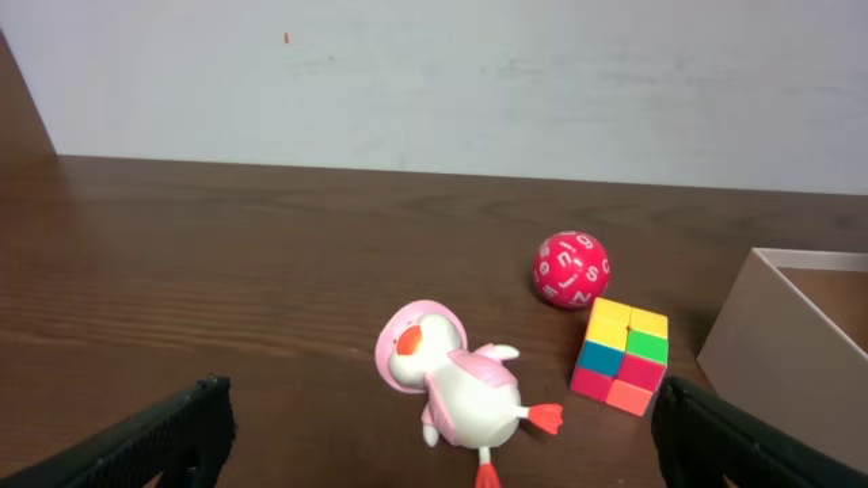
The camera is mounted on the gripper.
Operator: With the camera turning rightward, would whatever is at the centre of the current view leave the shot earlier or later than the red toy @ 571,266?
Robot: earlier
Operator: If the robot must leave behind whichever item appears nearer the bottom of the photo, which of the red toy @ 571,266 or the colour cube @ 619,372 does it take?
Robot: the red toy
